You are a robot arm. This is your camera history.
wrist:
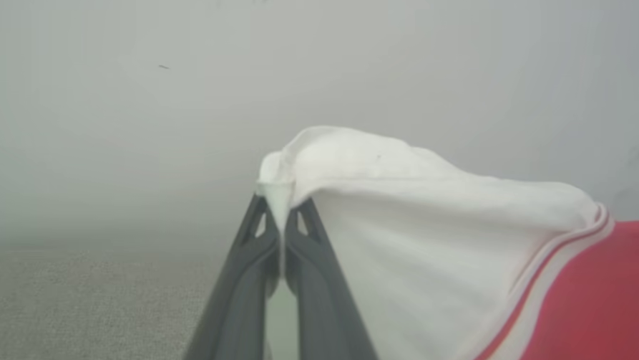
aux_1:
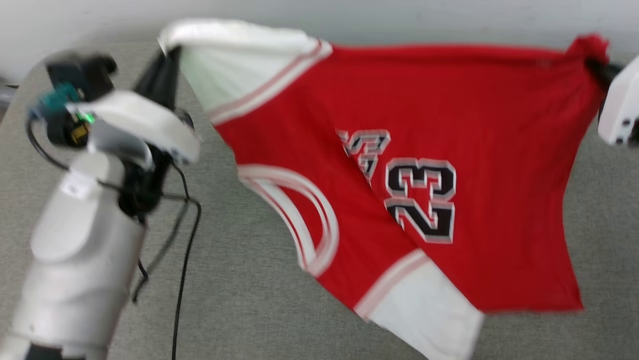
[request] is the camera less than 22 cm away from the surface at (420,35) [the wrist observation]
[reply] No.
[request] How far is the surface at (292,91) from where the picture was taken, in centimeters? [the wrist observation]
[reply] 44.0
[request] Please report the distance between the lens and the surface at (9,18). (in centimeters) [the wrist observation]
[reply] 34.4
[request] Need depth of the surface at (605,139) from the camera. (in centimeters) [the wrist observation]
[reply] 56.0
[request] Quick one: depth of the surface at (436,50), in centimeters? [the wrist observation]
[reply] 44.4
